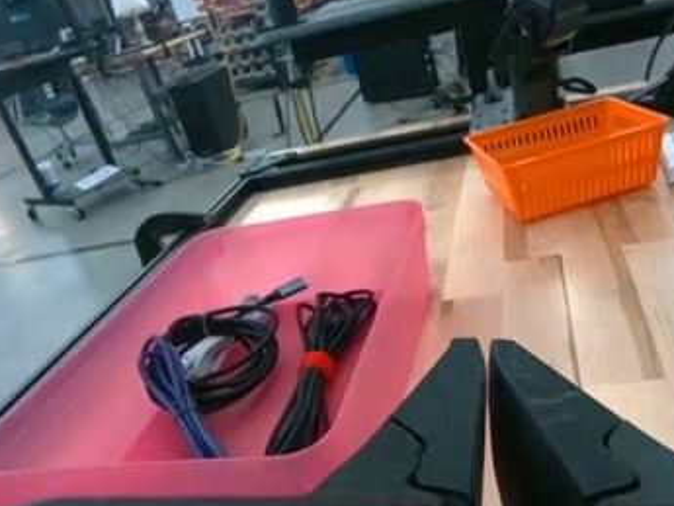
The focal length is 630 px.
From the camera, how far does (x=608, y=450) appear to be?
0.063 m

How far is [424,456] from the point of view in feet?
0.212

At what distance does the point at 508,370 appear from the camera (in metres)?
0.088

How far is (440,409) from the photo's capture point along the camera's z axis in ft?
0.250

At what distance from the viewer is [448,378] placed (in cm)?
8.6

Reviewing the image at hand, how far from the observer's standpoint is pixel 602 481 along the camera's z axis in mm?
57
